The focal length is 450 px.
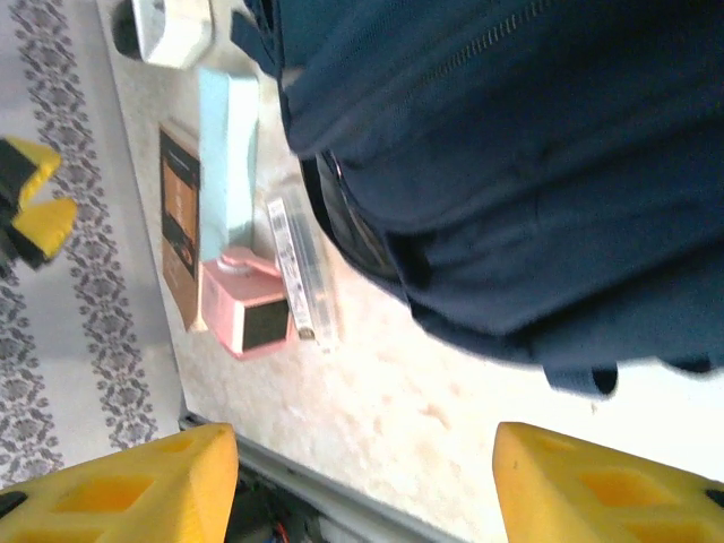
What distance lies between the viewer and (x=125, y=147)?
729 mm

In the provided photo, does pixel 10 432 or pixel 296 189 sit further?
pixel 10 432

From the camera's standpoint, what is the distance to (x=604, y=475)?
0.232ft

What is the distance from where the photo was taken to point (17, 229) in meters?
0.42

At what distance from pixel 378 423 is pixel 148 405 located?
0.55 m

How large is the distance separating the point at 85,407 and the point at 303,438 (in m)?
0.44

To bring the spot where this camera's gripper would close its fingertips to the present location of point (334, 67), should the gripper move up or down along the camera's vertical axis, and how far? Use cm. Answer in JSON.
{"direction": "up", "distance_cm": 11.4}

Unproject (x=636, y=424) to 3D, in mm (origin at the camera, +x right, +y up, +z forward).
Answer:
(118, -64, 190)

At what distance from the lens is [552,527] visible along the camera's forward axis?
6.7 centimetres

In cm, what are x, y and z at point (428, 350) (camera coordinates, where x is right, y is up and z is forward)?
(4.1, -4.6, 27.6)

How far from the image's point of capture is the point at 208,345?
57.1cm

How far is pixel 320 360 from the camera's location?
1.223ft

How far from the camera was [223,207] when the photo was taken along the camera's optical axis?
15.82 inches

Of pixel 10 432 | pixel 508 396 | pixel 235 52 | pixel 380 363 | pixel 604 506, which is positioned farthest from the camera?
pixel 10 432

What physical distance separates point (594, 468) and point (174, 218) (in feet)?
1.77

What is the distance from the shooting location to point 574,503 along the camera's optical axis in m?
0.06

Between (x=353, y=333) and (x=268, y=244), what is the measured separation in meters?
0.13

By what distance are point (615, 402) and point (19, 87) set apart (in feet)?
2.73

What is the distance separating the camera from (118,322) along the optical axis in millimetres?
706

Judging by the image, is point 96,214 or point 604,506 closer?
point 604,506

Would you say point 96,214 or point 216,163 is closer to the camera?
point 216,163

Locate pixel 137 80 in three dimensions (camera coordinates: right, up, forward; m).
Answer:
(-0.300, 0.261, 0.589)

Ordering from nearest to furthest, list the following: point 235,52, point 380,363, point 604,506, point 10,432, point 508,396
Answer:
point 604,506
point 508,396
point 380,363
point 235,52
point 10,432

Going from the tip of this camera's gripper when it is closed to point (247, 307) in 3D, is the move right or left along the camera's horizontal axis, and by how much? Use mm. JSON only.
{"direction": "left", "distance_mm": 92}

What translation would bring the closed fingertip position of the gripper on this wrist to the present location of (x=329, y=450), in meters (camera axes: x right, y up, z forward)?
(-0.029, -0.118, 0.296)

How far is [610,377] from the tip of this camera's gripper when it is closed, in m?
0.13

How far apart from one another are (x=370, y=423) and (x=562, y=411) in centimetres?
15.9
